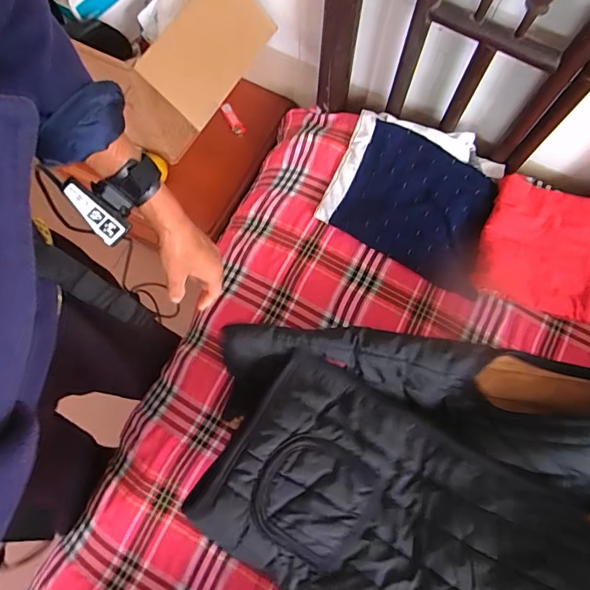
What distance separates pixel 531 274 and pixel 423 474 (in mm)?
369

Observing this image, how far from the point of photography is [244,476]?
52.9cm

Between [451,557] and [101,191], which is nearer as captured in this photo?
[101,191]

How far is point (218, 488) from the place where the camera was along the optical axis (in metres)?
0.516

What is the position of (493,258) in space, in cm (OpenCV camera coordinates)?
(31.8, -5.8, 69.5)

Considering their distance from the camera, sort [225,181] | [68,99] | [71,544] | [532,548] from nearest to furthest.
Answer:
[68,99] → [532,548] → [71,544] → [225,181]

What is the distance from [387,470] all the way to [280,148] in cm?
60.0

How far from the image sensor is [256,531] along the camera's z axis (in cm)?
51.9

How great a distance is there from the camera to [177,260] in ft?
1.547

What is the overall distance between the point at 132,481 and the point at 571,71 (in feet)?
2.671

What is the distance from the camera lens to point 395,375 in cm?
59.3

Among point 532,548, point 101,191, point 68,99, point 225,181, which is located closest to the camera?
point 68,99

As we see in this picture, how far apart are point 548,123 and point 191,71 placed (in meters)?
0.542

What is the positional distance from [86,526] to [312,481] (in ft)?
1.176

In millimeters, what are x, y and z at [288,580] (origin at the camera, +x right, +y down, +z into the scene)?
(-8, 337, 528)

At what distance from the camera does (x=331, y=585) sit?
0.515 meters

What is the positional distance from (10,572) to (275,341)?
58.0cm

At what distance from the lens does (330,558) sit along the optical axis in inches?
20.44

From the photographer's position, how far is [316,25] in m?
0.726

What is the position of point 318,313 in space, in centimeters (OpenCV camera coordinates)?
(3.8, 3.0, 70.9)

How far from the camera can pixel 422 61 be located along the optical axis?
69.4 cm

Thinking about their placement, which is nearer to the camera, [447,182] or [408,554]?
[408,554]

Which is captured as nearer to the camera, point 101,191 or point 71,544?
point 101,191
